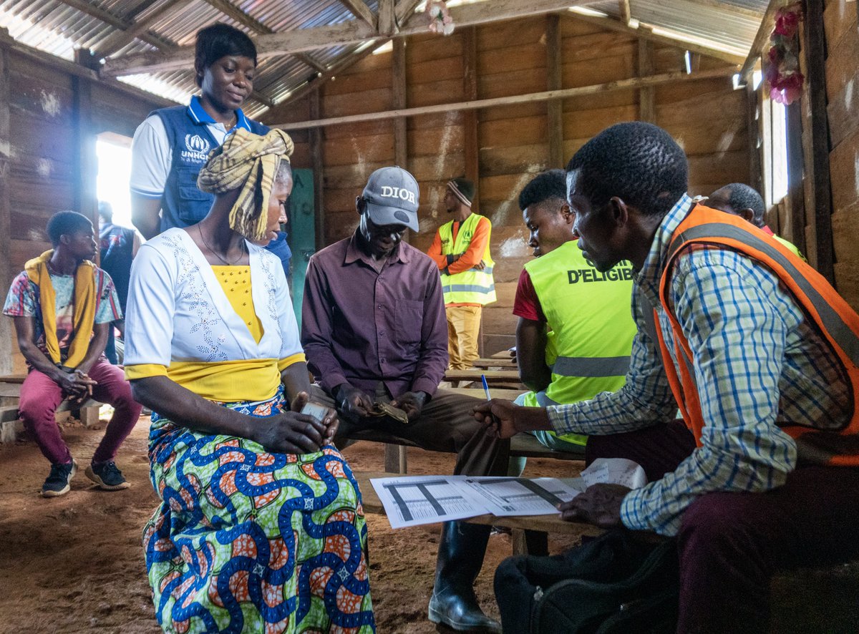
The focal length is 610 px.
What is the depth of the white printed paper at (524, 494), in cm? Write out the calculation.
Endpoints: (469, 486), (583, 486)
Actual span ≈ 29.0 cm
Apparent span = 583 - 469 = 114 px
Depth = focal length × actual span / apparent span = 610 × 29.0 / 114 = 155.2 cm
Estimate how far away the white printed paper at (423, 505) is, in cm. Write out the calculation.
Endpoints: (382, 505), (482, 496)
Actual span ≈ 24.2 cm
Apparent span = √((482 - 382)² + (505 - 496)²) = 100 px
Depth = focal length × actual span / apparent span = 610 × 24.2 / 100 = 147.6 cm
